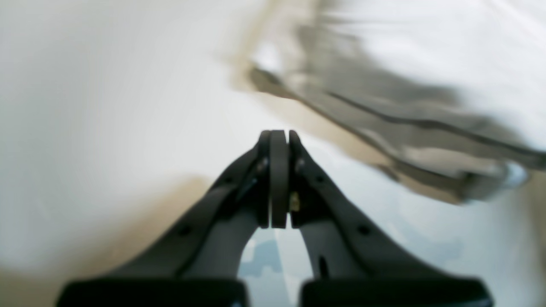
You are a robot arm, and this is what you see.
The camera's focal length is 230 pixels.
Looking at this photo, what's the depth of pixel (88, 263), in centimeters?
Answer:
16.4 cm.
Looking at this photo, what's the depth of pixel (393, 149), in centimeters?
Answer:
16.7 cm.
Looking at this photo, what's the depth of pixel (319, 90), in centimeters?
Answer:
17.1 cm.
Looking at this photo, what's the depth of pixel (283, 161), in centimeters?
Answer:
10.1 cm.
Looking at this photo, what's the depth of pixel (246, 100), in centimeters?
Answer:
17.2 cm.
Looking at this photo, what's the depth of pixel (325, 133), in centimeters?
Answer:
17.2 cm.
